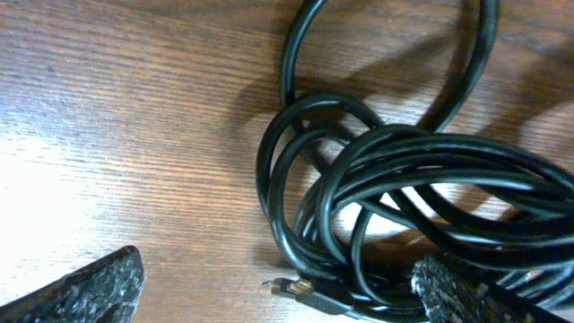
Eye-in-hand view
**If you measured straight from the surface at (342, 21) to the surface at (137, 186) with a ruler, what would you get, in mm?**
roughly 103 millimetres

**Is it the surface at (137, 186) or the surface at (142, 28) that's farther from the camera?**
the surface at (137, 186)

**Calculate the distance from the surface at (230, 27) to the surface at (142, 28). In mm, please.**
roughly 29 millimetres

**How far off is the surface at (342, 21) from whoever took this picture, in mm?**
roughly 100 millimetres

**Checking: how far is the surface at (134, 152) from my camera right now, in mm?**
roughly 114 millimetres

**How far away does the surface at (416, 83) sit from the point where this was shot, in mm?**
roughly 113 millimetres

